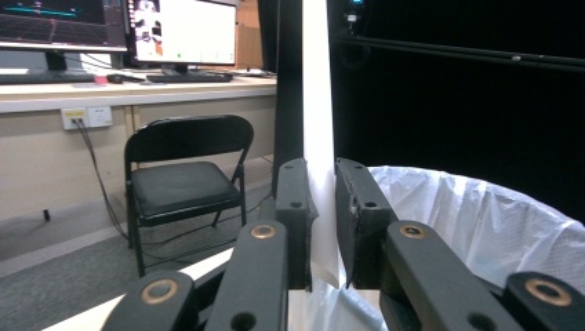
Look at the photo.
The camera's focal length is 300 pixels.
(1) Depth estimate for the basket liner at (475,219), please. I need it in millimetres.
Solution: It's about 301 millimetres away.
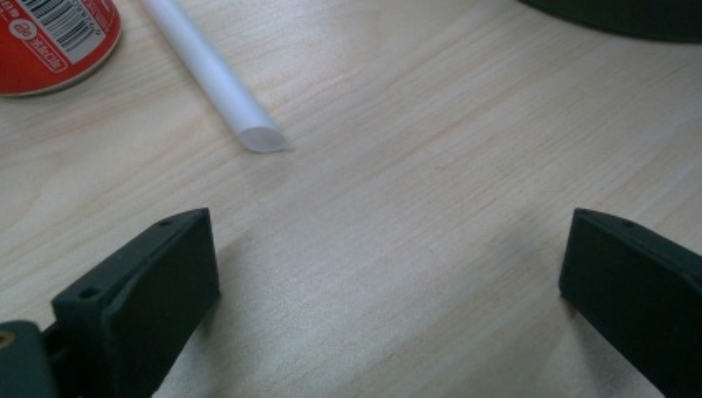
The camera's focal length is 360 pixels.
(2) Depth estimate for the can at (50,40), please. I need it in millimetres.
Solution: It's about 114 millimetres away.
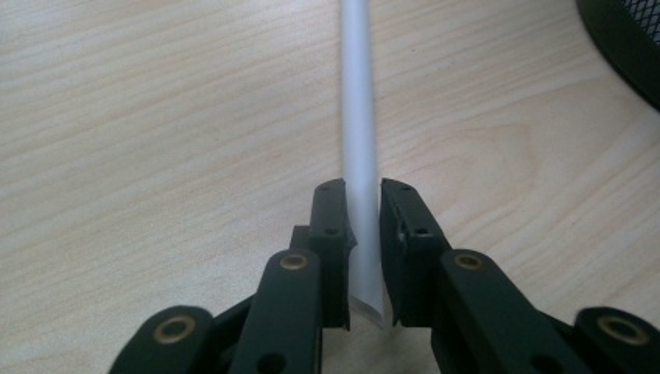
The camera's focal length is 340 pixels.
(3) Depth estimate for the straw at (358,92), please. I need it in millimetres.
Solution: It's about 122 millimetres away.
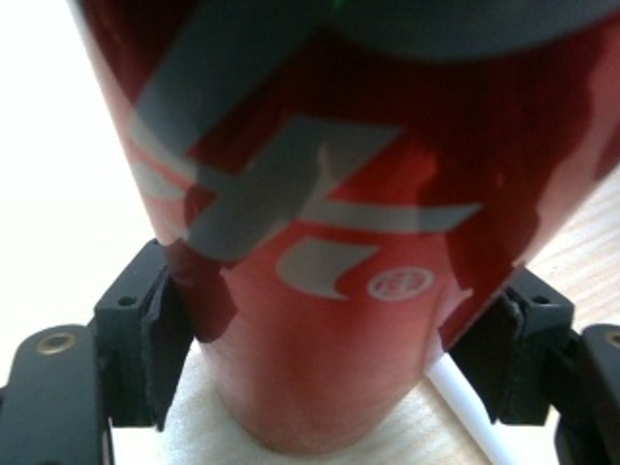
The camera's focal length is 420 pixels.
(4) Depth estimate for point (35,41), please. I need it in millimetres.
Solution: It's about 213 millimetres away.
